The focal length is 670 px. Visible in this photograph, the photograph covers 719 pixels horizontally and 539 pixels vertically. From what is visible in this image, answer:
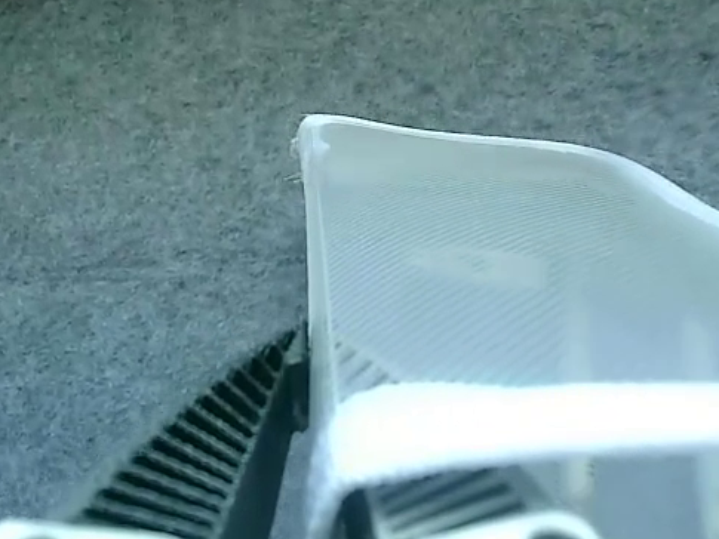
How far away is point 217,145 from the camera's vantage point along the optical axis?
0.333m

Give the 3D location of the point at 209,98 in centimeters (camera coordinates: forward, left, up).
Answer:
(34.3, 7.8, 8.9)

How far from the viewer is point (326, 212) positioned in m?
0.254

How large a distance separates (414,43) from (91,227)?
18.8 centimetres

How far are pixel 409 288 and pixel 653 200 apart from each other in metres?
0.116

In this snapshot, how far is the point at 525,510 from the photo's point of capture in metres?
0.084

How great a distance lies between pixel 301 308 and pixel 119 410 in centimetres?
9.1

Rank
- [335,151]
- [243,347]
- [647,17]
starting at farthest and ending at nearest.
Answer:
[647,17]
[243,347]
[335,151]

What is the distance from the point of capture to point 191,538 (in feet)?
0.274

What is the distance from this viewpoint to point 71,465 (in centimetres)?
28.7

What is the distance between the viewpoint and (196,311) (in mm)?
305

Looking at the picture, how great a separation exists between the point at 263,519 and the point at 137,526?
0.94 inches

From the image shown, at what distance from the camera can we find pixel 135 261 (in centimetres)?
31.5

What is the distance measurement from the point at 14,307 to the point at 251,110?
149 millimetres

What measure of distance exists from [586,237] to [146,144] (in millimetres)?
216

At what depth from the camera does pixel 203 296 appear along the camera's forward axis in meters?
0.306

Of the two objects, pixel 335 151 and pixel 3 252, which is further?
pixel 3 252

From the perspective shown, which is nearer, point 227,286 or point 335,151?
point 335,151

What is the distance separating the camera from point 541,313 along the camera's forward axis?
266 mm

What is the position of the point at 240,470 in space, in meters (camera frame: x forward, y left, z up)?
(0.095, 0.017, -0.028)

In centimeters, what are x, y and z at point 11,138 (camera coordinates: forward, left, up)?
(34.6, 18.5, 7.0)

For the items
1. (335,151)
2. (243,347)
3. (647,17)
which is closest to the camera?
(335,151)
